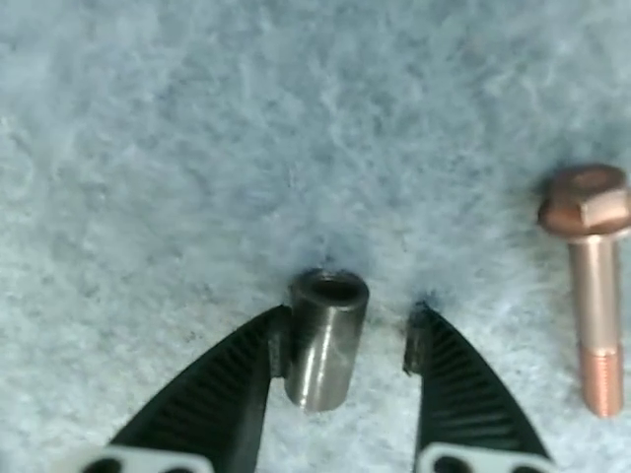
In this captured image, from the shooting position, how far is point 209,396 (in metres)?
0.093

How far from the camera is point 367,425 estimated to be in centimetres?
17.7

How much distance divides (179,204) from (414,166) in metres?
0.074

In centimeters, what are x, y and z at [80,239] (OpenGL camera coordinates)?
(-8.1, -0.1, -14.7)

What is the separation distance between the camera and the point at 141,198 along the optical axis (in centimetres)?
14.0

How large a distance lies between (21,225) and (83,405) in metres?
0.078

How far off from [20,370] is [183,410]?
12.3 cm

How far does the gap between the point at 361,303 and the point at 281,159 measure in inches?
1.93

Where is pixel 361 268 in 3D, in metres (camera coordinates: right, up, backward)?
(0.011, -0.011, -0.148)

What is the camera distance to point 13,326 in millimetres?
162

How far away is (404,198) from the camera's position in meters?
0.138

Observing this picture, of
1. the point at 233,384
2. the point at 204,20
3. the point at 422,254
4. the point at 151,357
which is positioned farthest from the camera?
the point at 151,357

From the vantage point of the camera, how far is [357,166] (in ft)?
0.440

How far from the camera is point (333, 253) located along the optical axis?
5.75 inches

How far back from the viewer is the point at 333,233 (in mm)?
143

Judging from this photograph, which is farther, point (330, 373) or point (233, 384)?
point (330, 373)

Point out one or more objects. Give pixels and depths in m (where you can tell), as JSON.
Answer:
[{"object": "sleeve", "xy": [325, 340], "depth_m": 0.124}, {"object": "copper bolt", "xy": [590, 286]}]

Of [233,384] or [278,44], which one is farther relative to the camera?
[278,44]
